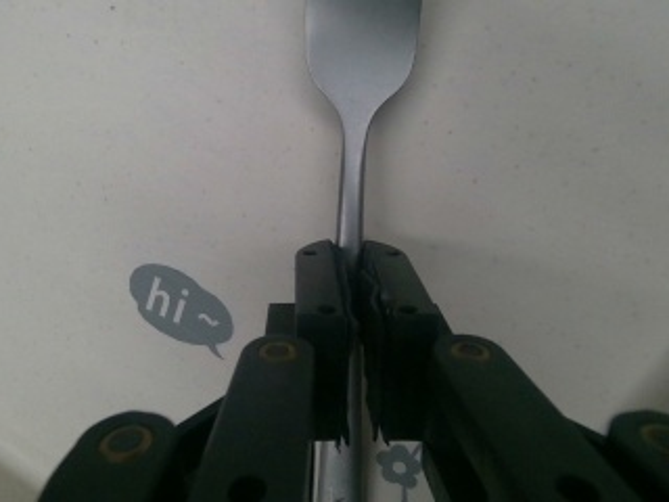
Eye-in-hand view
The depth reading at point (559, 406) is 0.116 m.
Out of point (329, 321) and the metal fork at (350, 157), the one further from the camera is the metal fork at (350, 157).
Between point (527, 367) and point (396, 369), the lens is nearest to point (396, 369).
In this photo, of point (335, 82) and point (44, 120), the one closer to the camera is point (335, 82).
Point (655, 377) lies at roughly 0.110 m from the camera.
